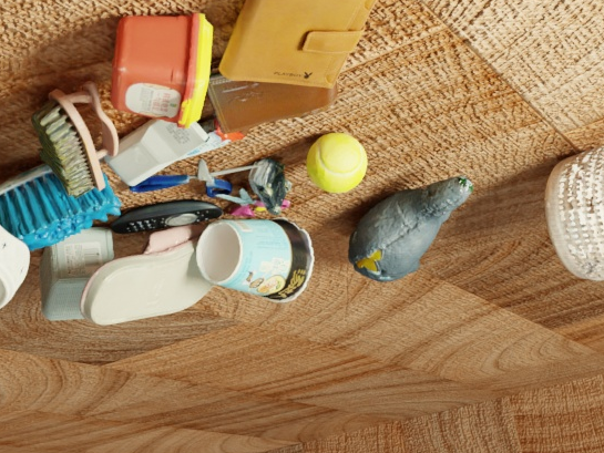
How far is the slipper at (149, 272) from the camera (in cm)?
125.9
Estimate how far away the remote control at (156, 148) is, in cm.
103.1
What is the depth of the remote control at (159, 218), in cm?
123.1
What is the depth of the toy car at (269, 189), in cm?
117.1
